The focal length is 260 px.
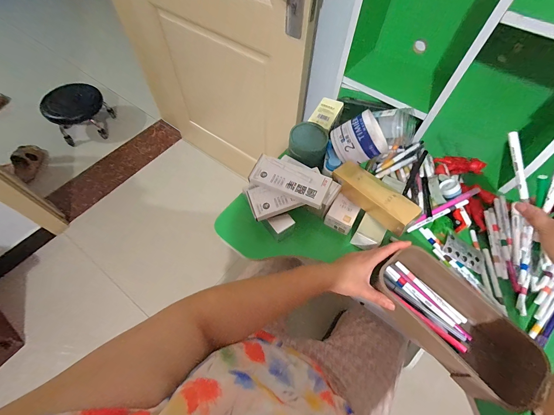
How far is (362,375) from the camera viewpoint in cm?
54.0

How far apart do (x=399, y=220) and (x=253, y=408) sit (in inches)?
13.91

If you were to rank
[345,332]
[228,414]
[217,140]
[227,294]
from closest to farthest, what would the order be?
[228,414] → [227,294] → [345,332] → [217,140]

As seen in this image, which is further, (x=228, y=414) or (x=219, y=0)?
(x=219, y=0)

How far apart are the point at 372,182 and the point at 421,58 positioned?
0.417 metres

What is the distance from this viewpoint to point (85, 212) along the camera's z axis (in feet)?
4.290

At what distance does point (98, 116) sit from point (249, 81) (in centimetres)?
96.7

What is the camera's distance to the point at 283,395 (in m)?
0.366

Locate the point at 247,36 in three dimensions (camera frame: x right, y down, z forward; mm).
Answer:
(-171, -999, 1533)

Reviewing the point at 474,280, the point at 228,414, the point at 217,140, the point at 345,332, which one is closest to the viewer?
the point at 228,414

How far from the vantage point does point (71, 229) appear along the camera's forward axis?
4.228 ft

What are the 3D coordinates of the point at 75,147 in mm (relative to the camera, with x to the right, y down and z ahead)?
(-1117, -331, 1456)

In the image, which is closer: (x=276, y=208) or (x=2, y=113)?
(x=276, y=208)

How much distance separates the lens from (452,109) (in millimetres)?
650

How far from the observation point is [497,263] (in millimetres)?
509

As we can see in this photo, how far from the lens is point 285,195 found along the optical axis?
504 millimetres

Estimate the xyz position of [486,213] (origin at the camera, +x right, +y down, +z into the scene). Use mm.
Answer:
(441, 13, 553)

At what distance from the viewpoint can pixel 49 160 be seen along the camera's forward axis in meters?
1.377

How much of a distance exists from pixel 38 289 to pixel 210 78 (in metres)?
1.437

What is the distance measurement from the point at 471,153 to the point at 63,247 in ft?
5.532

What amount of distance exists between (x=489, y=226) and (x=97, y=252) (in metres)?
1.655

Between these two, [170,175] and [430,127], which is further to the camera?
[170,175]

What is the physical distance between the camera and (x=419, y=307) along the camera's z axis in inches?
18.12
